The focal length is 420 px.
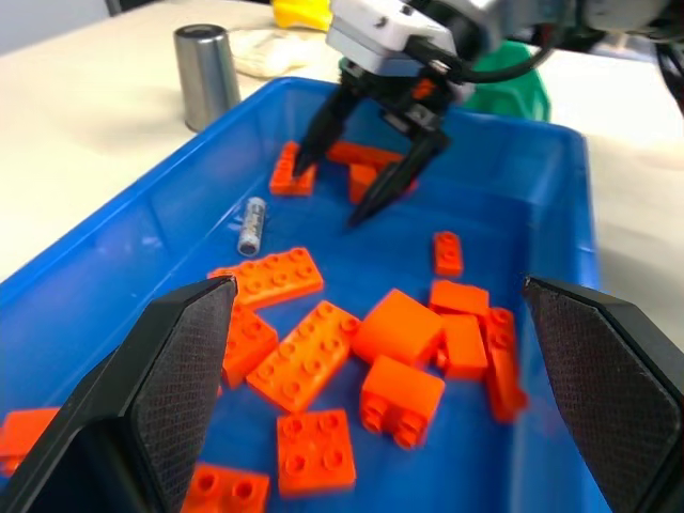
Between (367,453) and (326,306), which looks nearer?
(367,453)

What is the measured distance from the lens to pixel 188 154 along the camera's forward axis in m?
0.245

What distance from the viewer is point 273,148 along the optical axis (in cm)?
33.2

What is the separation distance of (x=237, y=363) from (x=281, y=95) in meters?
0.225

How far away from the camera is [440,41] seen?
205mm

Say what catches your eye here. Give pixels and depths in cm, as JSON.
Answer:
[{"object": "green bin", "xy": [513, 91], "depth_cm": 29.7}]

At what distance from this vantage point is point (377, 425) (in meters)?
0.180

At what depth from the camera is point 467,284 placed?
25.4 centimetres

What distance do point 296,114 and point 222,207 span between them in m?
0.113

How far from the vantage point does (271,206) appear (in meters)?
0.303

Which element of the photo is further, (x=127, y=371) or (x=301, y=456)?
(x=301, y=456)

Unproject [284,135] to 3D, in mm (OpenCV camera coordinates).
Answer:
(-45, -102, 346)

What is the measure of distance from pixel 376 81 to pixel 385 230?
95 mm

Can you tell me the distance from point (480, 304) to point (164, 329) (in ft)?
0.622

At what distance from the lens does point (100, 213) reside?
20.5 cm

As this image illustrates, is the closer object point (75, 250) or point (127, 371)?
point (127, 371)

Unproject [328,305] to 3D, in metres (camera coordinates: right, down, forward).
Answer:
(-0.006, 0.025, 0.227)

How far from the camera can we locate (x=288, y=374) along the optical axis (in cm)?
20.0
